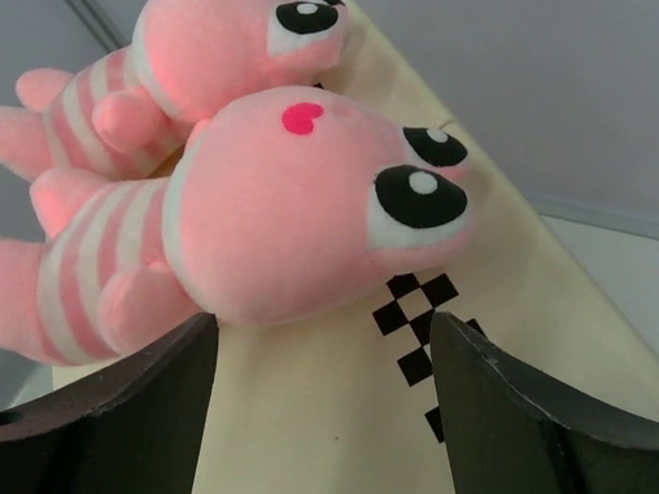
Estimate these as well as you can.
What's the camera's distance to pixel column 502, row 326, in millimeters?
Close to 196 mm.
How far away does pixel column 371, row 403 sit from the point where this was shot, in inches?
Approximately 7.8 in.
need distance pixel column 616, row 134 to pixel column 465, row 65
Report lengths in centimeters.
Around 18.6 cm.
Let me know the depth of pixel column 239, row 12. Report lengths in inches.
I'd estimate 9.1 in.
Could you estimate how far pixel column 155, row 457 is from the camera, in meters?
It's about 0.095 m away.
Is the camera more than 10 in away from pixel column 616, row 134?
yes
